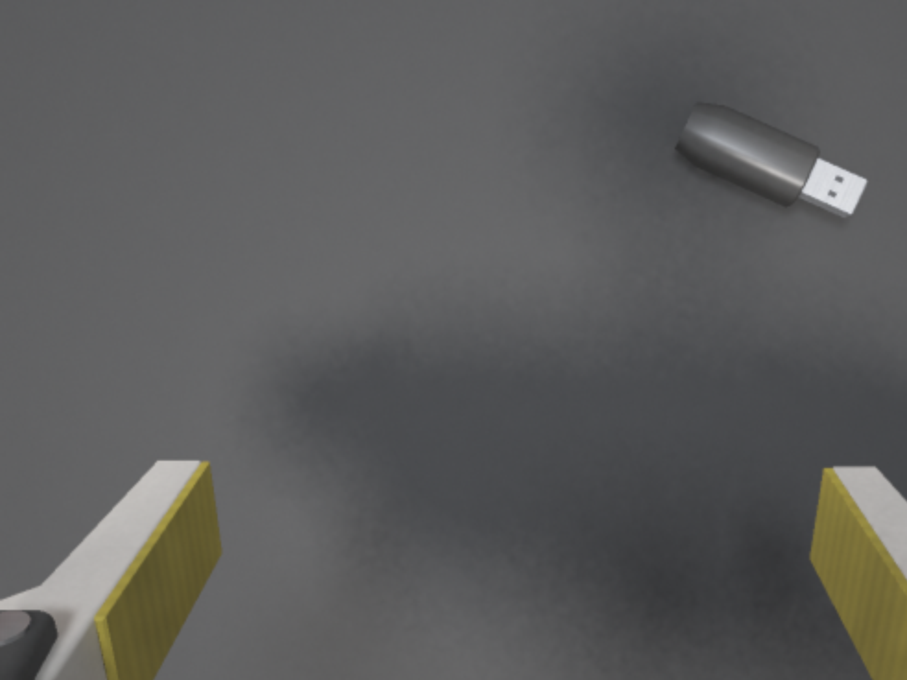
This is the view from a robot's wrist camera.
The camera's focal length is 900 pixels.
The up/down offset of the surface at (43, 260) from the tool axis, in the gripper frame, is 0.7 cm up.
To reach the plug, the hand has to go right.
The approach-axis offset between the TCP and the plug is 9.0 cm.
Measured along the approach axis, the fingertips are short of the surface at (782, 271) by 9.2 cm.
To line up with the surface at (43, 260), the gripper must shift left.
Seen from the wrist camera, the surface at (782, 271) is offset from the fingertips by 6.0 cm to the right.
